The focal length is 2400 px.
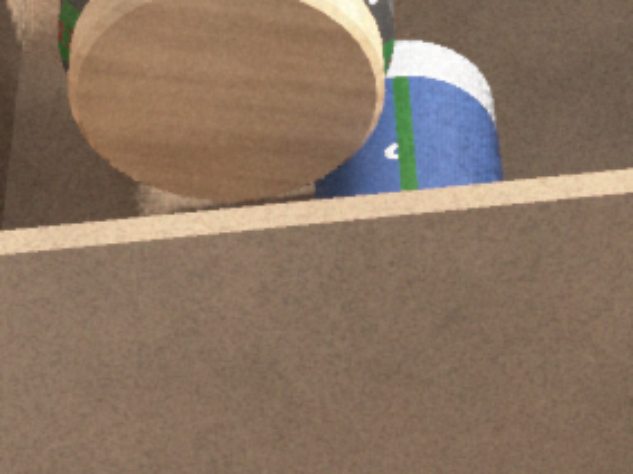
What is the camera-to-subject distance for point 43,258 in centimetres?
47.9

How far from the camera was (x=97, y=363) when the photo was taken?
49.9 cm

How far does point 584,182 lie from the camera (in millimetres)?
475

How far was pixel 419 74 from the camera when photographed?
2.027 ft

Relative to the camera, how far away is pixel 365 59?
56.9cm

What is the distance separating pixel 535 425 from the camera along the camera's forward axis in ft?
1.69
